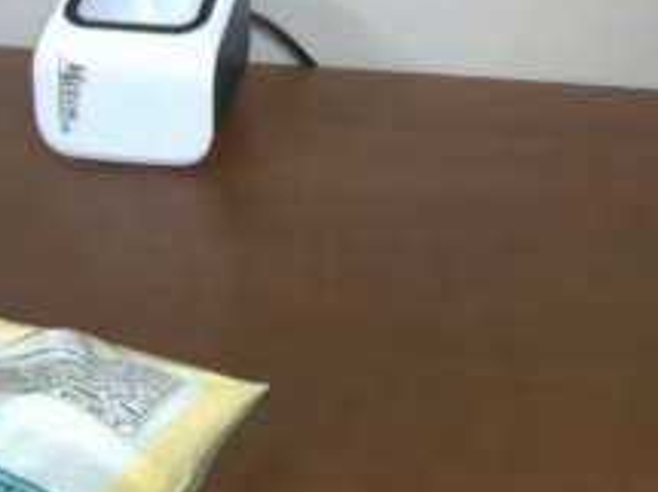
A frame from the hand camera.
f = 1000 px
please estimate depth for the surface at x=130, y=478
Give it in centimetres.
30.0
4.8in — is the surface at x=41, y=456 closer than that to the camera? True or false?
false
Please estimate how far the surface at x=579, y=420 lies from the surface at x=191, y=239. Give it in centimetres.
19.3
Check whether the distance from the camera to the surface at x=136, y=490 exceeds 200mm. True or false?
true
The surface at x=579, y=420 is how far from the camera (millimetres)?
355
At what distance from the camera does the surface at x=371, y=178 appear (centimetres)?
50.6
